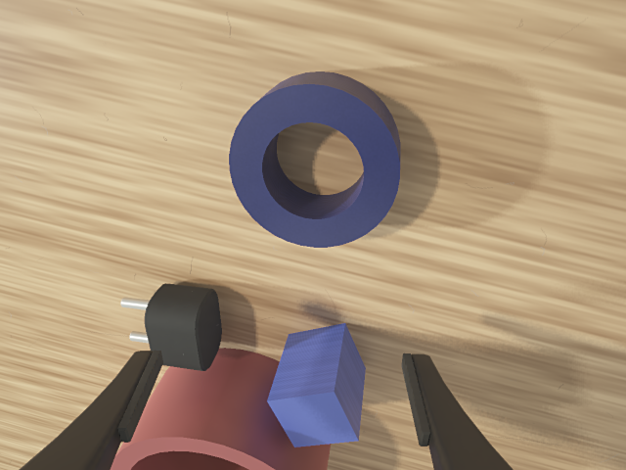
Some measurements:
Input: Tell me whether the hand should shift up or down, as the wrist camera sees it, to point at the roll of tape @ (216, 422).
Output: Down.
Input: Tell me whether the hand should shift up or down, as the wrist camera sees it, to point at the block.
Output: Down.
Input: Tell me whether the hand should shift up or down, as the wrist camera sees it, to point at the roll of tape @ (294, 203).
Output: Up.
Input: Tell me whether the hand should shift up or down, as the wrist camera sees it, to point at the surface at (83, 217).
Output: Up.
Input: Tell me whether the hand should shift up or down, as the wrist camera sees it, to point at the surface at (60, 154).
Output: Up.
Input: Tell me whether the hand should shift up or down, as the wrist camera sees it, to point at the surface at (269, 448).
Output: Down.
